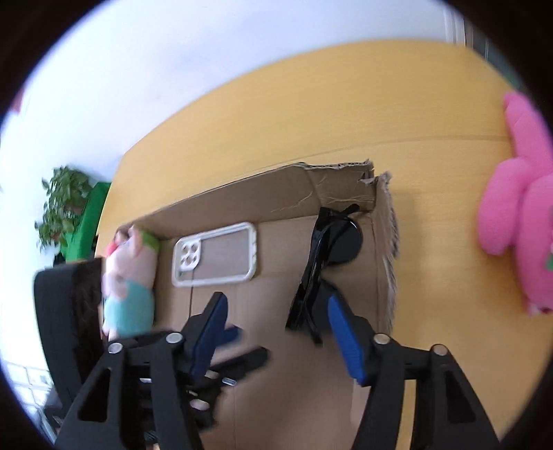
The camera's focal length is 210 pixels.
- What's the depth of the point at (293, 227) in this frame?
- 9.8 in.
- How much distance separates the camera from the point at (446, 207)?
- 7.1 in.
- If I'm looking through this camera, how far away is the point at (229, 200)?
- 9.2 in.
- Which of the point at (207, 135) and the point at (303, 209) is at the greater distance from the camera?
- The point at (207, 135).
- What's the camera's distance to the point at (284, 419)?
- 7.1 in.
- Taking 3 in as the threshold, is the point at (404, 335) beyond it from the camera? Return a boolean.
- True
